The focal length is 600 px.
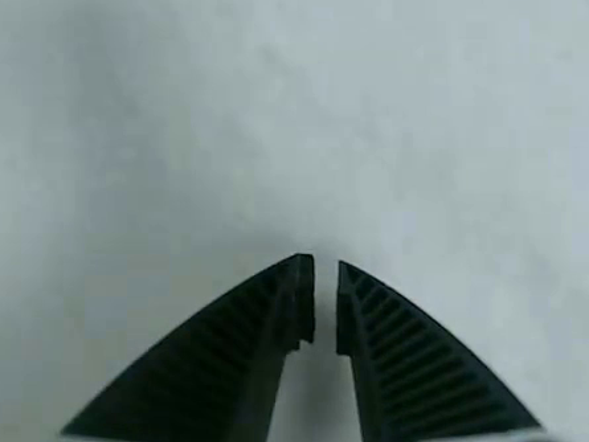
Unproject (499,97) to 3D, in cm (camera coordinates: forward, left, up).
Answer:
(12.8, -4.6, 2.8)

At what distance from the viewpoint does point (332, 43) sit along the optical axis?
0.453 feet

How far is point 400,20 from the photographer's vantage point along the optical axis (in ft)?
0.441

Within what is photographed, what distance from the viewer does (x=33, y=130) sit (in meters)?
0.157

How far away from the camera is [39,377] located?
0.155 metres

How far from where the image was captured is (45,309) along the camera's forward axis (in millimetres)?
155

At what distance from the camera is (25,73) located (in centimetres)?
15.8

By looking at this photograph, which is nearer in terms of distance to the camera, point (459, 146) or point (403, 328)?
point (403, 328)

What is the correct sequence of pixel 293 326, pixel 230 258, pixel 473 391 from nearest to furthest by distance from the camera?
1. pixel 473 391
2. pixel 293 326
3. pixel 230 258

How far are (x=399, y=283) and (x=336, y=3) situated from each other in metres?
0.067

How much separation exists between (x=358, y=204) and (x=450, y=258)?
24 mm

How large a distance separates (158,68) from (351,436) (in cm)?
9.8

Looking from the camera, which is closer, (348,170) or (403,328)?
(403,328)

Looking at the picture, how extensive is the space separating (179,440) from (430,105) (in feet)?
0.283

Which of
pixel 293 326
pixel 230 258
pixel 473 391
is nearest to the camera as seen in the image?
pixel 473 391

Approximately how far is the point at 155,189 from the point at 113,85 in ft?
0.094

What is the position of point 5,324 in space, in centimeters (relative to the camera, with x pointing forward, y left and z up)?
(15.7, 7.1, -2.5)

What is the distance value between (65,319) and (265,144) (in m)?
0.065

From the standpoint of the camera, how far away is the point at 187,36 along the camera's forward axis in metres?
0.147

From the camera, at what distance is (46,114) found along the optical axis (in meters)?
0.156

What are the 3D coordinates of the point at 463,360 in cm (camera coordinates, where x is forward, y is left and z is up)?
(9.8, -2.8, -2.3)

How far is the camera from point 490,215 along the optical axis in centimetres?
12.8

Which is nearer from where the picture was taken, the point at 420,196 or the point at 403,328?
the point at 403,328
